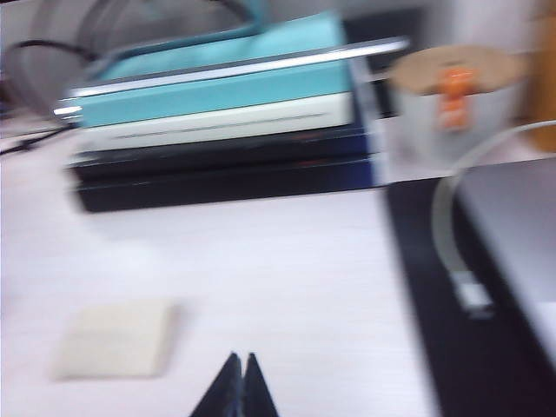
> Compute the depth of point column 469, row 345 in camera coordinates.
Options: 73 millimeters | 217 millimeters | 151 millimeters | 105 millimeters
217 millimeters
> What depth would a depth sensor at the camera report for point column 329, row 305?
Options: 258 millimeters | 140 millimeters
258 millimeters
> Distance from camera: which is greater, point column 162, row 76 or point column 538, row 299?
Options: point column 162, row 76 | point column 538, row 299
point column 162, row 76
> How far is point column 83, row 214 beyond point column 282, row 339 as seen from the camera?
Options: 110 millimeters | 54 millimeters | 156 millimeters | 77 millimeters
156 millimeters
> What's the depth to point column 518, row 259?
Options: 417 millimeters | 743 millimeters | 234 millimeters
234 millimeters
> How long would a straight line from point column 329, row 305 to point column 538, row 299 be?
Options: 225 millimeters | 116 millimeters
116 millimeters
